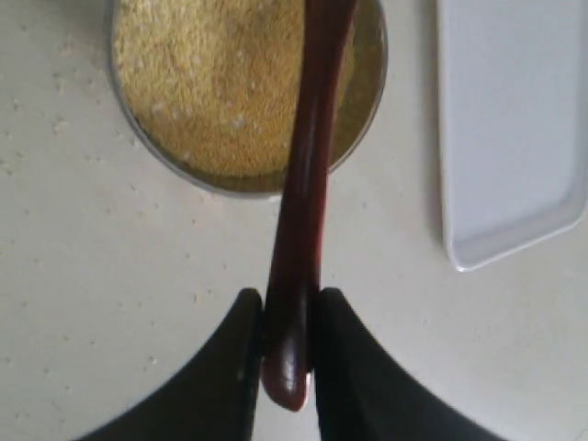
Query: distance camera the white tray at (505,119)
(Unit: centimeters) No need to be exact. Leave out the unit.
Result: 39
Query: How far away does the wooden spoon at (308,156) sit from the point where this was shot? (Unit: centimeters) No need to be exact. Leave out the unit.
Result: 11
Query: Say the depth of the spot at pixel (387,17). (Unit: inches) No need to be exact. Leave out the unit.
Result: 12
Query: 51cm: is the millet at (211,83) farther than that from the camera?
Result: No
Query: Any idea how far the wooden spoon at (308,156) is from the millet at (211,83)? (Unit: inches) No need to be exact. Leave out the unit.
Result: 5
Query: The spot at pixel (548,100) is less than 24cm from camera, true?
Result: No
